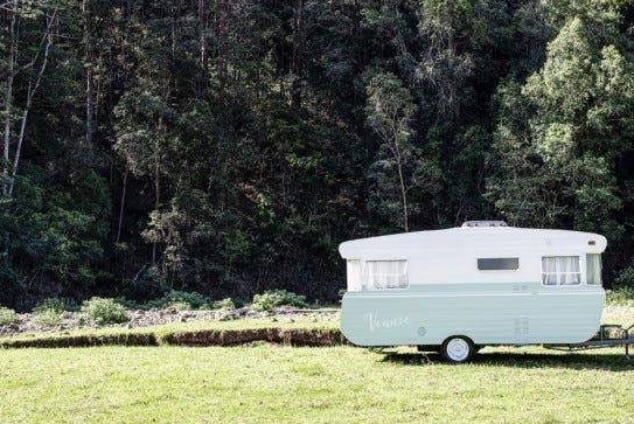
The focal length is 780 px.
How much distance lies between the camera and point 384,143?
1431 inches

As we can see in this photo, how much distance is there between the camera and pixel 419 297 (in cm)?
1428

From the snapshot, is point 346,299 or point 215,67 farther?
point 215,67

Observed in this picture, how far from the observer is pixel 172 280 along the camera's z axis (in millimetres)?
33596

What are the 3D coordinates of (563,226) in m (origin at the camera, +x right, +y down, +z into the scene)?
(10.63, 0.60, 33.65)

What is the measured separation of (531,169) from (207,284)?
15.1 meters

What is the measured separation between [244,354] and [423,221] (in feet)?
70.7

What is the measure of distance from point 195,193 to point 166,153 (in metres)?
2.26

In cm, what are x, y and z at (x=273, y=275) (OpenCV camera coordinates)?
(-195, 285, 3575)

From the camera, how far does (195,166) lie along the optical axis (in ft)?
116

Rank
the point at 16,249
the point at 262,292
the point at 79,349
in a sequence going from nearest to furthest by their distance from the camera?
the point at 79,349 < the point at 16,249 < the point at 262,292

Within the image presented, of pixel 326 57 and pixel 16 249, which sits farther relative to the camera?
pixel 326 57

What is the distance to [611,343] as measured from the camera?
1389 cm

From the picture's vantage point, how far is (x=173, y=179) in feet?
115

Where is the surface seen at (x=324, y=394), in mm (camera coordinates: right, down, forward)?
(108, 2738, 11916)

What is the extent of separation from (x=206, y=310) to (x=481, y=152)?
1632cm

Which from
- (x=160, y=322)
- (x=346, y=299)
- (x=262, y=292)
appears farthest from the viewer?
(x=262, y=292)

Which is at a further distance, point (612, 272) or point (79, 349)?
point (612, 272)

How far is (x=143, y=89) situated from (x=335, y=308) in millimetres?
16089

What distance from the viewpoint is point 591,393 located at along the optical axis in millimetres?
11580

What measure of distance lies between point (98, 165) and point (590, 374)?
27.3m

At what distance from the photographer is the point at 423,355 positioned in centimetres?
1520

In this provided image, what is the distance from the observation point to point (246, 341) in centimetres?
1798
